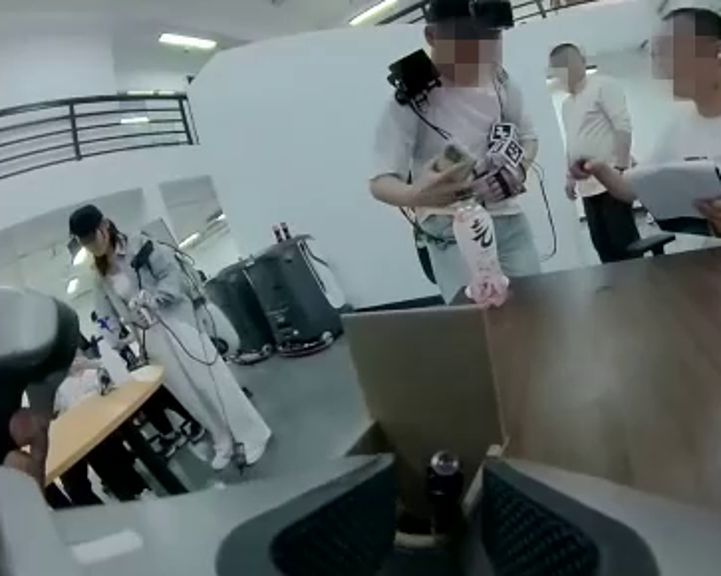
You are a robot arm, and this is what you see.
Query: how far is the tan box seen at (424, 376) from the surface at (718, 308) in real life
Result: 0.40 meters
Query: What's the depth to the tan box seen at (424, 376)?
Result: 0.13 meters
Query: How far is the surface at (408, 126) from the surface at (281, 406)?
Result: 2.13 meters
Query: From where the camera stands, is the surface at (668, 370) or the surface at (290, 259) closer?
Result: The surface at (668, 370)
